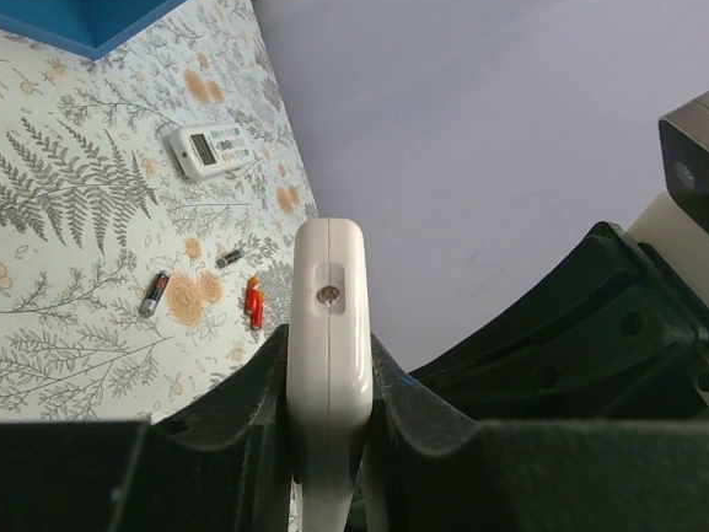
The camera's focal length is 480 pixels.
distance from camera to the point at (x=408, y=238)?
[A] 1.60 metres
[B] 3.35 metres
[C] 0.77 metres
C
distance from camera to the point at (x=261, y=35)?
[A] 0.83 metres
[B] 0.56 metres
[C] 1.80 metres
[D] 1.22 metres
A
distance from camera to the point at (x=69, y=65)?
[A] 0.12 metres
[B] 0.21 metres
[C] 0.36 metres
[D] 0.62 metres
C
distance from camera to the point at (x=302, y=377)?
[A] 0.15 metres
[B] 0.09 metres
B
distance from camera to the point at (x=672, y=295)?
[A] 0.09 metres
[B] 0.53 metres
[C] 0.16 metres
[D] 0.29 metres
C
